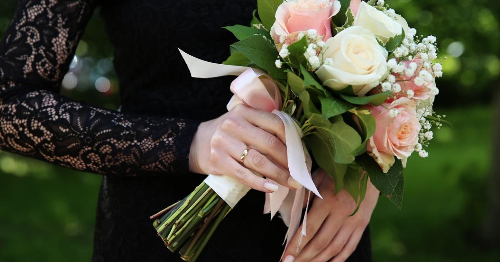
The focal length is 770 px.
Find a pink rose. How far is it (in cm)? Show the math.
Pixel: (394, 132)
Edge pixels: (384, 172), (404, 97)
Size in the image = √((404 - 384)² + (172 - 97)²) = 78 px
True size ≈ 7.7 cm
Distance = focal length · true size / size in the image = 770 · 7.7 / 78 = 76.0 cm
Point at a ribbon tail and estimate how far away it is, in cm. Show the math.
Pixel: (296, 152)
Edge pixels: (281, 112), (320, 197)
Size in the image = √((320 - 281)² + (197 - 112)²) = 94 px
True size ≈ 9.6 cm
Distance = focal length · true size / size in the image = 770 · 9.6 / 94 = 78.6 cm
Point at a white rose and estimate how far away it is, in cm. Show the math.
Pixel: (353, 61)
Edge pixels: (322, 81), (379, 44)
Size in the image = √((379 - 322)² + (81 - 44)²) = 68 px
True size ≈ 6.6 cm
Distance = focal length · true size / size in the image = 770 · 6.6 / 68 = 74.7 cm
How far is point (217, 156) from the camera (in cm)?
79.7
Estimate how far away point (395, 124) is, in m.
0.752
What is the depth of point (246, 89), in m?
0.796
